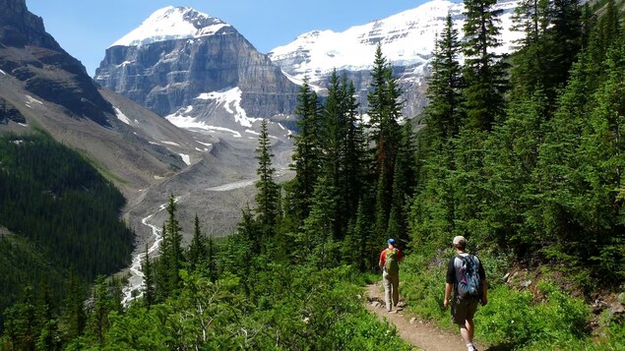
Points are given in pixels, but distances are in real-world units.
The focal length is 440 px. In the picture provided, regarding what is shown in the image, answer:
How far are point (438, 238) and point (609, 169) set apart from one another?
9771mm

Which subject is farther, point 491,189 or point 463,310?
point 491,189

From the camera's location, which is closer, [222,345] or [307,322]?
[222,345]

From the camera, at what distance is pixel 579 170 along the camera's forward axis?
10945 mm

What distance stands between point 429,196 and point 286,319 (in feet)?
72.0

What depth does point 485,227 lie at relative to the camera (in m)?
14.6

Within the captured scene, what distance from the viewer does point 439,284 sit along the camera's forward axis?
14359 mm

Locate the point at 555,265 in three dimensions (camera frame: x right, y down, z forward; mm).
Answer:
(6469, 2409, 11633)

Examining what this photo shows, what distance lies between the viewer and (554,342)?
911 cm

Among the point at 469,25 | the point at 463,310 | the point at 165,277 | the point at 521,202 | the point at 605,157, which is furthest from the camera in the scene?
the point at 165,277

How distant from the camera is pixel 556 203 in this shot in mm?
11117

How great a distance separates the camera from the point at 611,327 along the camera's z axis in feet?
28.5

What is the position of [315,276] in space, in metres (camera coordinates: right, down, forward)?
(0.06, 2.16, 9.33)

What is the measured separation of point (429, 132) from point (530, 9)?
15805 millimetres

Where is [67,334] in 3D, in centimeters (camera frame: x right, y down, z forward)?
(-3444, 2241, 6144)

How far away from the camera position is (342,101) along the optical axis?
1844 inches

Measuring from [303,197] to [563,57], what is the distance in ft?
83.8

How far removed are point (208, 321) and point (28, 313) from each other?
187 ft

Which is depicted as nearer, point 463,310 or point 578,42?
point 463,310

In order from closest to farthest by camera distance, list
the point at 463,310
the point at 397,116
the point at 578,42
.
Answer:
the point at 463,310, the point at 578,42, the point at 397,116

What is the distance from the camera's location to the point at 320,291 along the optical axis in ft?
30.0

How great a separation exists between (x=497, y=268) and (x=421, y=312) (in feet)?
9.01

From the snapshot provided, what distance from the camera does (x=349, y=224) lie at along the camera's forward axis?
1628 inches
